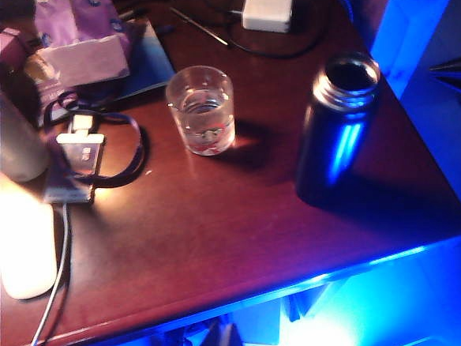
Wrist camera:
Question: Guess how far the thermos is from the lens. Use m. No need to be exact.
Answer: 0.32 meters

Question: How far left/right must the TCP travel to sit in line with the thermos (m)? No need to be exact.
Answer: right: 0.08 meters

